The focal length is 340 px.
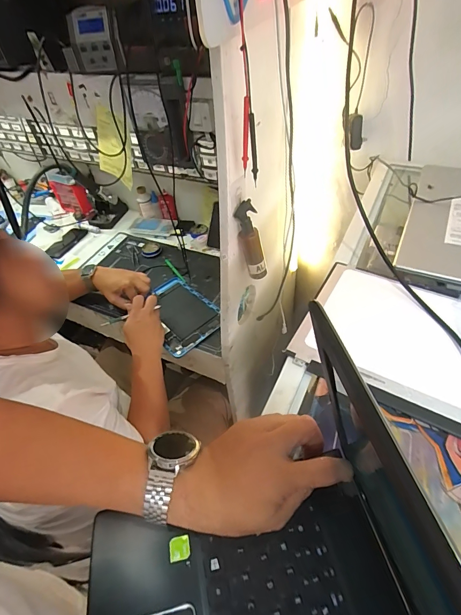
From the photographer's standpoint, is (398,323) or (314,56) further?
(314,56)

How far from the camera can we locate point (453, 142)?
0.783 meters

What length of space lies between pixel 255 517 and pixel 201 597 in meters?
0.089

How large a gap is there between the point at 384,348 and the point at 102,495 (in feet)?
1.203

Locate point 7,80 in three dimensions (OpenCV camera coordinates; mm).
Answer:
(-479, -490, 725)

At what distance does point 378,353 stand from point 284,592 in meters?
0.281

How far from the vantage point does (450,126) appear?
76.9 centimetres

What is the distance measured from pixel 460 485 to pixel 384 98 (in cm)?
78.2

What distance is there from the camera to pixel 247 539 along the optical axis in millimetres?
306

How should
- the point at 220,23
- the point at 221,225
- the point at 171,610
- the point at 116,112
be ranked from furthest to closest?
the point at 116,112
the point at 221,225
the point at 220,23
the point at 171,610

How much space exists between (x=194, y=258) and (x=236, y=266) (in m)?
0.403

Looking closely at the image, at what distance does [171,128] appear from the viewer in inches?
23.41

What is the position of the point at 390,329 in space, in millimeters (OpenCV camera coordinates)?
(220, 31, 464)

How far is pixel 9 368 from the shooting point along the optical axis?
55.8 centimetres

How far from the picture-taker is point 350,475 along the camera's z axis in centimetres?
28.6

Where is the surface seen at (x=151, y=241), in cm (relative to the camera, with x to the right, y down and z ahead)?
(-26.3, -22.0, 112.5)

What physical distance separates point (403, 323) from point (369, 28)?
0.629m

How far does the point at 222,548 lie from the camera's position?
30.4cm

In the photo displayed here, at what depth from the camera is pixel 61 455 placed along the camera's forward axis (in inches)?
11.37

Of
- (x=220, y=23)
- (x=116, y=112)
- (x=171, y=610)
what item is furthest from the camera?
(x=116, y=112)

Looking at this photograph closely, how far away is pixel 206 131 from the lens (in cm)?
60.0

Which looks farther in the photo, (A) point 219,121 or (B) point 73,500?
(A) point 219,121

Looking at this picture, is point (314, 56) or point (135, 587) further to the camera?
point (314, 56)
